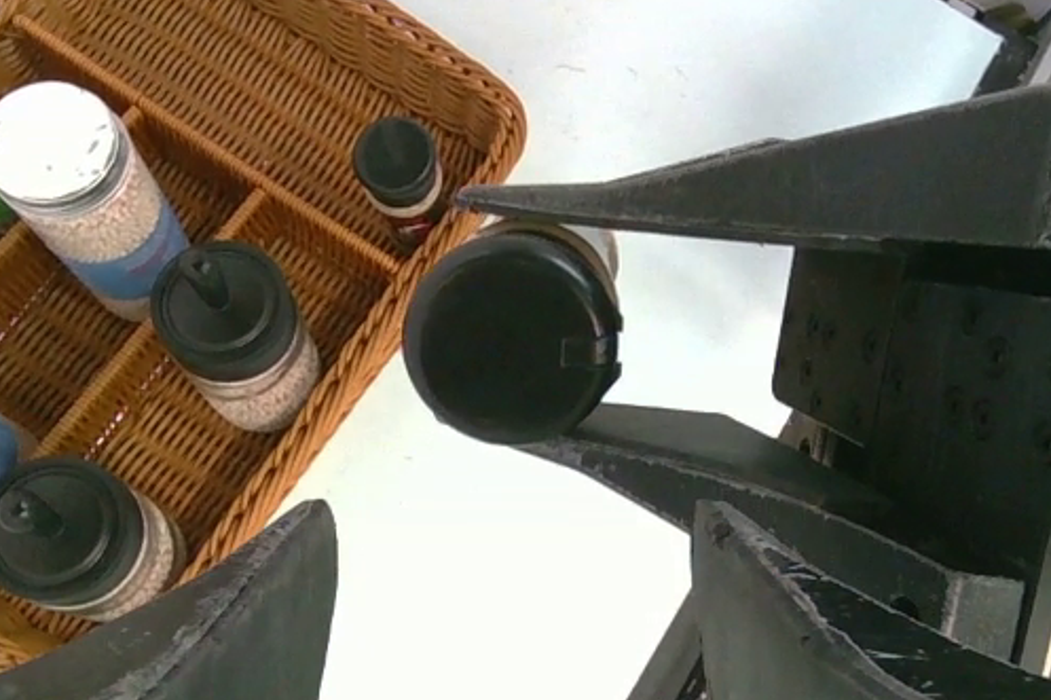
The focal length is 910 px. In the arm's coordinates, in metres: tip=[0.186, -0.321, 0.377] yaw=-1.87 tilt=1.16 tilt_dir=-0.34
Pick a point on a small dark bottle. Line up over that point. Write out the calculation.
Small dark bottle: at (396, 149)
Going straight down, the gripper lands at: (451, 623)
Gap right in the picture ≈ -0.034 m
Gap up in the picture ≈ 0.218 m
Picture right, in the arm's axes = (cos(yaw), sin(yaw)) = (cos(-1.87), sin(-1.87)) = (-0.295, -0.956)
Picture up, in the arm's axes = (-sin(yaw), cos(yaw)) = (0.956, -0.295)
Move = gap right × picture right + gap up × picture up = -0.034 × (-0.295, -0.956) + 0.218 × (0.956, -0.295) = (0.218, -0.032) m
Goal = tip + move = (0.186, -0.321) + (0.218, -0.032) = (0.404, -0.353) m
Length of the move = √(0.218² + (-0.032)²) = 0.220 m
Lined up before the move (within 0.02 m)? 0.220 ≥ 0.02, so no
